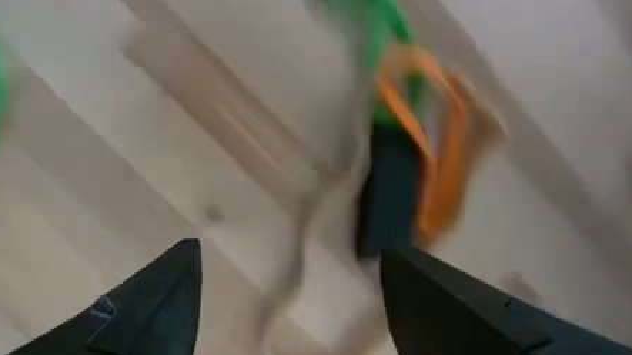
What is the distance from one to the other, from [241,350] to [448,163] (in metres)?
0.122

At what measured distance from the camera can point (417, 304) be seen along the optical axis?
3.55 inches

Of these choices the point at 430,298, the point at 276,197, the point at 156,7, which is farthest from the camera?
the point at 276,197

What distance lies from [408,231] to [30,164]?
158mm

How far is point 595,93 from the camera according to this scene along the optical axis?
201 mm

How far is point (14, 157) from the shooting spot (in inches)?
6.94

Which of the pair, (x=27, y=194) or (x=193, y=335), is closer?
(x=193, y=335)

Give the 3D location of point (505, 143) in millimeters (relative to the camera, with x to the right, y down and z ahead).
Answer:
(77, -14, 201)

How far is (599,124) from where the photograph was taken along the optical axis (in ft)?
0.672

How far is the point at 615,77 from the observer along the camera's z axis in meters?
0.201

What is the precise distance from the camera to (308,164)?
193mm

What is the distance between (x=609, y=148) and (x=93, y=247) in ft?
0.727

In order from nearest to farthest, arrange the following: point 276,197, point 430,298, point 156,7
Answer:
point 430,298 < point 156,7 < point 276,197

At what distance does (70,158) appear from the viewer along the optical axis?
180 millimetres

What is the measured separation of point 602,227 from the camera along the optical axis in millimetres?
216

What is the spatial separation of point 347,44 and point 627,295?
6.72 inches

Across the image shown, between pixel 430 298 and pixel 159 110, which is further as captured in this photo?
pixel 159 110

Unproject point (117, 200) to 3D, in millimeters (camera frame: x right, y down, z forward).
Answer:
(-83, 10, 186)

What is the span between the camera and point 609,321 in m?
0.229

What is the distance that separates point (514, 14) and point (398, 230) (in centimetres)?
9.4

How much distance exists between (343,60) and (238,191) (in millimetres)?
67

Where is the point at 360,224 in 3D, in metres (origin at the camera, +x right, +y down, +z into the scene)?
(0.018, 0.020, 0.200)

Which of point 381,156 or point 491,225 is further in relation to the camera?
point 491,225
